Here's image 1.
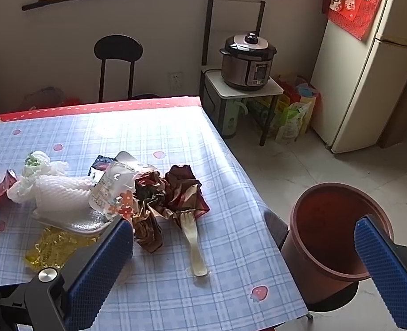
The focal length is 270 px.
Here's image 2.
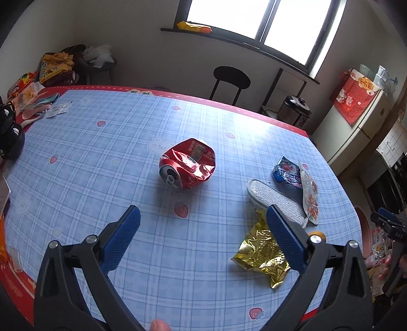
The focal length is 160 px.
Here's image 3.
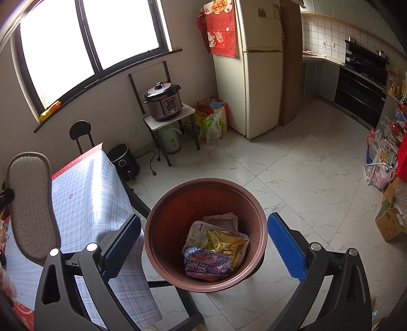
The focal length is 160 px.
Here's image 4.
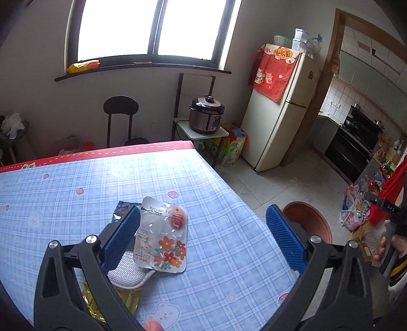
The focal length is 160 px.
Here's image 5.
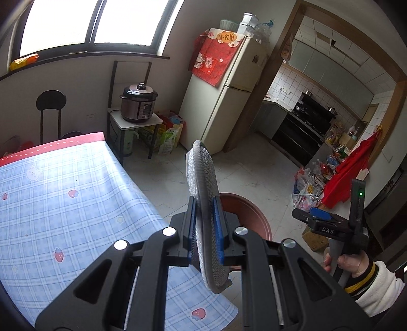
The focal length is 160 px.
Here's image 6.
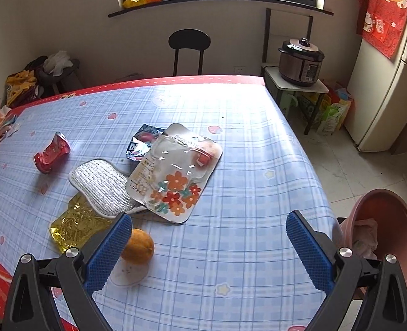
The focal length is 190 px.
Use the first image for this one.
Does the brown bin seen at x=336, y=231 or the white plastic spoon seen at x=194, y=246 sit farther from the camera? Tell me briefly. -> the brown bin
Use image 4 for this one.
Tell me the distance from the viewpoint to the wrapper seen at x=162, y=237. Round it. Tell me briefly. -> Looks like 0.29 m.
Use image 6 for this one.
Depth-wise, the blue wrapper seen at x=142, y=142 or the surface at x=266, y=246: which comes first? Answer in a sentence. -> The surface at x=266, y=246 is nearer the lens.
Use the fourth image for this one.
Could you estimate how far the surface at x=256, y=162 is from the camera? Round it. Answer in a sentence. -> It's roughly 1.70 m from the lens.
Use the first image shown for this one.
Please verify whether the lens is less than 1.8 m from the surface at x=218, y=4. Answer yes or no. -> Yes.
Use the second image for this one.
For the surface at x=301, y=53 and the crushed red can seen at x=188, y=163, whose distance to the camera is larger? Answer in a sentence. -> I think the surface at x=301, y=53.
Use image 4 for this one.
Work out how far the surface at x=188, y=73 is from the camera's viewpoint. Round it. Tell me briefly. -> About 1.22 m.
